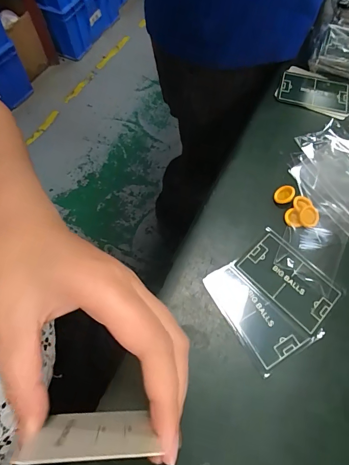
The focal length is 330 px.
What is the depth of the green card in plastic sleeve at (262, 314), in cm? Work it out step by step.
Opposite edges: (228, 264), (294, 354)
Real size ≈ 9.2 cm
Size in pixels = sqrt((294 - 228)^2 + (354 - 264)^2) = 112 px
Distance from the camera = focal length * real size / size in pixels = 330 * 9.2 / 112 = 27.1 cm
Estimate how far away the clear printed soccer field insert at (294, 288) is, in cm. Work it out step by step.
Opposite edges: (251, 248), (327, 315)
Real size ≈ 8.8 cm
Size in pixels = sqrt((327 - 251)^2 + (315 - 248)^2) = 101 px
Distance from the camera = focal length * real size / size in pixels = 330 * 8.8 / 101 = 28.8 cm
